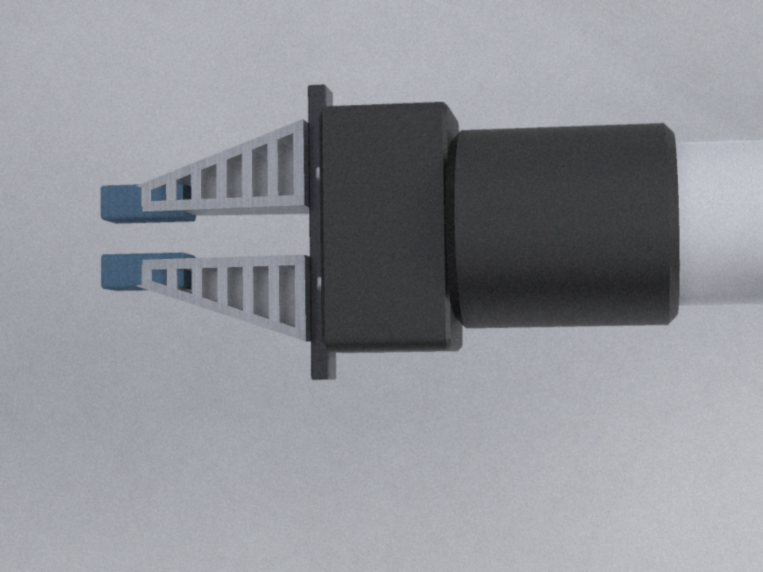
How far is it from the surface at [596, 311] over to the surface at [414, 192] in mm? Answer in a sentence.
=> In the real scene, the surface at [596, 311] and the surface at [414, 192] are separated by 66 mm, point to point.
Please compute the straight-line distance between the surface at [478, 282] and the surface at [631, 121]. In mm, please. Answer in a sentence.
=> The actual distance between the surface at [478, 282] and the surface at [631, 121] is close to 305 mm.
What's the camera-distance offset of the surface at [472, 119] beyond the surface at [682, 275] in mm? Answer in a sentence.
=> The range offset of the surface at [472, 119] beyond the surface at [682, 275] is 285 mm.
